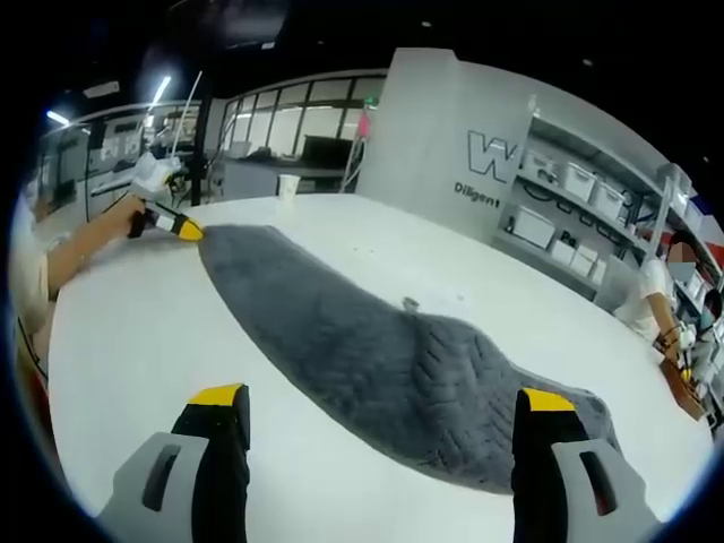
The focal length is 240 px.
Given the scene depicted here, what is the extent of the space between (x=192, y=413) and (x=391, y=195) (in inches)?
113.04

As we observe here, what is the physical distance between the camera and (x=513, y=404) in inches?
8.05

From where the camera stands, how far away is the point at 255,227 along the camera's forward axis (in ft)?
1.535

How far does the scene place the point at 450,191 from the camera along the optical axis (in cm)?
244.7

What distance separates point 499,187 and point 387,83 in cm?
181.8

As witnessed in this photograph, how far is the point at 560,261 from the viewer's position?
1672mm

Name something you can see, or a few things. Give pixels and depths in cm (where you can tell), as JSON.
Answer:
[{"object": "towel", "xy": [375, 362], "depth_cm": 22.2}, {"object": "desk", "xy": [136, 339]}, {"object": "cup", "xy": [290, 188], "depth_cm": 72.8}]

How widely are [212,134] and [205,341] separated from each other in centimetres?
757.9

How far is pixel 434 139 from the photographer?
2281mm

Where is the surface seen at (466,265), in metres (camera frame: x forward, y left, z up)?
(0.598, -0.239, 0.045)

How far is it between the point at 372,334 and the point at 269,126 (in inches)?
226.74

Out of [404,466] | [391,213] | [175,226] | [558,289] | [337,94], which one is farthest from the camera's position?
[337,94]

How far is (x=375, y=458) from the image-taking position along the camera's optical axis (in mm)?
147

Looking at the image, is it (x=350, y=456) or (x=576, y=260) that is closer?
(x=350, y=456)

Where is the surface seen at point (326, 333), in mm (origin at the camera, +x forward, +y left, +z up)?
(246, 52, -54)

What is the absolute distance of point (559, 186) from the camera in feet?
4.620

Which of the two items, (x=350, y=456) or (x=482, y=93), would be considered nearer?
(x=350, y=456)

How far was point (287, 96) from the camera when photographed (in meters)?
3.668
